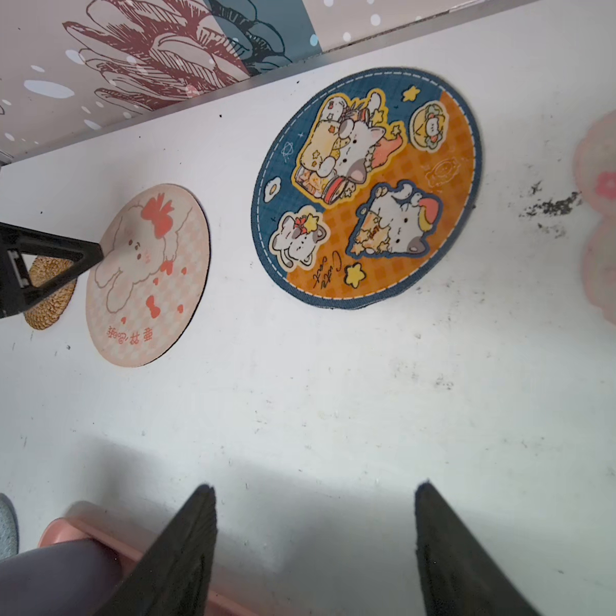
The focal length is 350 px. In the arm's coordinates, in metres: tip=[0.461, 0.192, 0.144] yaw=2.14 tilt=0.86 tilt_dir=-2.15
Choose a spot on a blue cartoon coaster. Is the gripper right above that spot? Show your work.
Blue cartoon coaster: at (369, 178)
Where the gripper would land: (408, 458)
Offset right in the picture ≈ -0.014 m
Offset up in the picture ≈ 0.181 m
Picture right, in the arm's axes = (cos(yaw), sin(yaw)) = (cos(2.14), sin(2.14)) = (-0.539, 0.842)
Picture up, in the arm's axes = (-sin(yaw), cos(yaw)) = (-0.842, -0.539)
Move = offset right × picture right + offset up × picture up = -0.014 × (-0.539, 0.842) + 0.181 × (-0.842, -0.539) = (-0.145, -0.109) m
Goal = tip + move = (0.461, 0.192) + (-0.145, -0.109) = (0.316, 0.083) m
Distance to move = √((-0.145)² + (-0.109)²) = 0.181 m
Lined up (within 0.02 m)? 0.181 ≥ 0.02, so no
